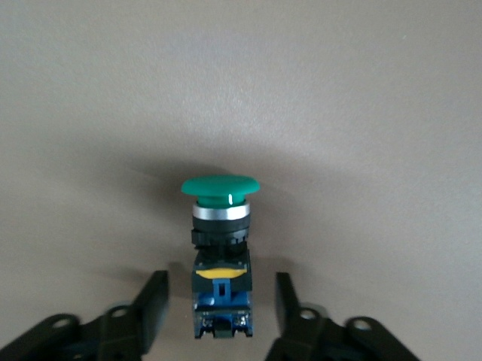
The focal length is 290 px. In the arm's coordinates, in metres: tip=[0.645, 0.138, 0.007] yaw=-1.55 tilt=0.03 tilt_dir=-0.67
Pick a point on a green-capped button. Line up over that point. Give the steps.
Green-capped button: at (224, 191)
Going straight down, the gripper lands at: (223, 287)
Error right in the image ~ 0.003 m
Error up in the image ~ 0.057 m
Image right, in the arm's axes = (cos(yaw), sin(yaw)) = (cos(-1.55), sin(-1.55)) = (0.021, -1.000)
Image up, in the arm's axes = (-sin(yaw), cos(yaw)) = (1.000, 0.021)
Move = error right * image right + error up * image up = 0.003 * (0.021, -1.000) + 0.057 * (1.000, 0.021) = (0.057, -0.002) m
New position = tip + move = (0.645, 0.138) + (0.057, -0.002) = (0.702, 0.136) m
Distance to move = sqrt(0.057**2 + (-0.002)**2) = 0.057 m
Lined up before the move (within 0.02 m)? 0.057 >= 0.02, so no
